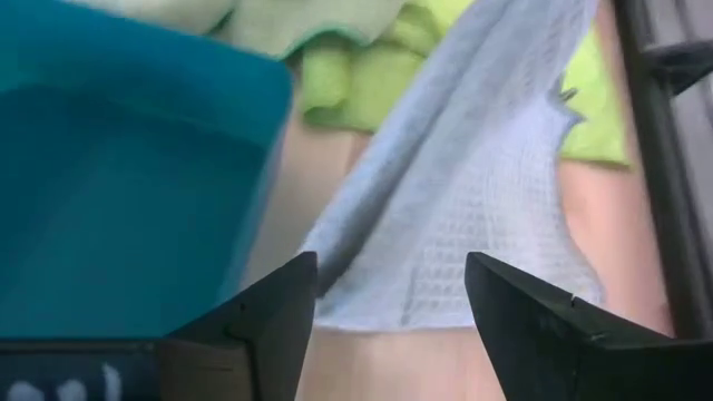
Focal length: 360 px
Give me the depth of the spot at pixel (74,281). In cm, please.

about 18.6 centimetres

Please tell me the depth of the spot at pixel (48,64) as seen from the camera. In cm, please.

about 21.9 centimetres

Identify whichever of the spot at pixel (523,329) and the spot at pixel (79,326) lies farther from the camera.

the spot at pixel (79,326)

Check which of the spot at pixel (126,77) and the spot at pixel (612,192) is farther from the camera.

the spot at pixel (612,192)

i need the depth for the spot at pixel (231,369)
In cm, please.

about 5.0 centimetres

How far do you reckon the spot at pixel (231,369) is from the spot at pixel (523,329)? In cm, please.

about 5.9 centimetres

